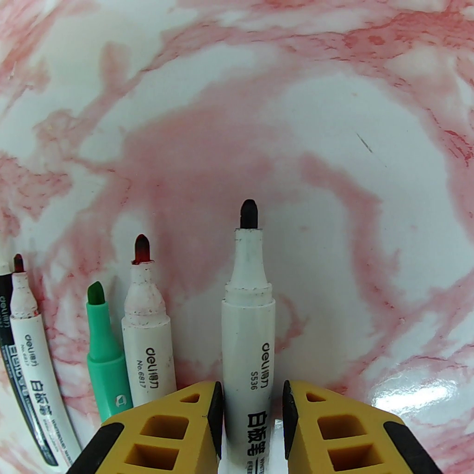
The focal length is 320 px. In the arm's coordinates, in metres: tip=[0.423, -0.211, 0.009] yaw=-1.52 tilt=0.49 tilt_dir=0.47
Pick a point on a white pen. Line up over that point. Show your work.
White pen: pixel (26, 318)
Spot straight below the gripper: (234, 382)
Error right in the picture: about -0.084 m
Error up in the picture: about 0.013 m
Picture right, in the arm's axes = (cos(yaw), sin(yaw)) = (cos(-1.52), sin(-1.52)) = (0.051, -0.999)
Picture up, in the arm's axes = (-sin(yaw), cos(yaw)) = (0.999, 0.051)
Move = error right * picture right + error up * picture up = -0.084 * (0.051, -0.999) + 0.013 * (0.999, 0.051) = (0.009, 0.085) m
New position = tip + move = (0.423, -0.211) + (0.009, 0.085) = (0.432, -0.126) m
Distance to move = sqrt(0.009^2 + 0.085^2) = 0.085 m
Already lined up (within 0.02 m)? 0.085 >= 0.02, so no
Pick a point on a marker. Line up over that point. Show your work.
Marker: pixel (248, 321)
Spot straight below the gripper: (234, 382)
Error right in the picture: about 0.007 m
Error up in the picture: about 0.026 m
Picture right, in the arm's axes = (cos(yaw), sin(yaw)) = (cos(-1.52), sin(-1.52)) = (0.051, -0.999)
Picture up, in the arm's axes = (-sin(yaw), cos(yaw)) = (0.999, 0.051)
Move = error right * picture right + error up * picture up = 0.007 * (0.051, -0.999) + 0.026 * (0.999, 0.051) = (0.026, -0.006) m
New position = tip + move = (0.423, -0.211) + (0.026, -0.006) = (0.449, -0.217) m
Distance to move = sqrt(0.026^2 + (-0.006)^2) = 0.027 m
Already lined up (within 0.02 m)? 0.027 >= 0.02, so no
